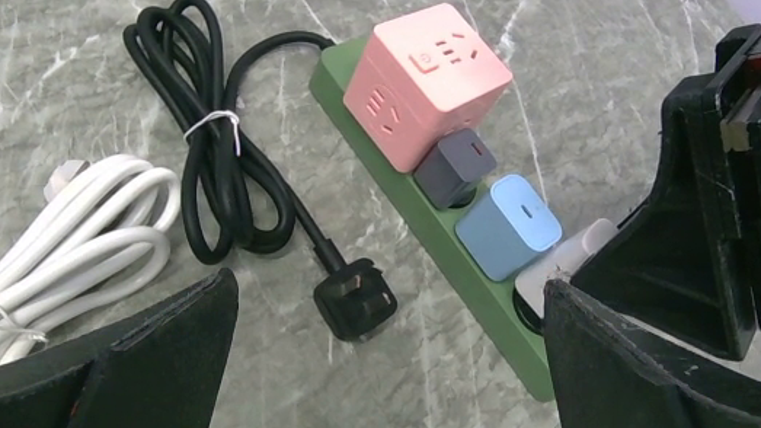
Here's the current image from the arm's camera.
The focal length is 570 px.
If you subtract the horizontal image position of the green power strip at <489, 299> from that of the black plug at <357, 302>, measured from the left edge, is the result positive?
No
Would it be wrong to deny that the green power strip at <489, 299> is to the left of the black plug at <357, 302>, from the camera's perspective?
No
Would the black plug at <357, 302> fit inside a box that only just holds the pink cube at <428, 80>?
Yes
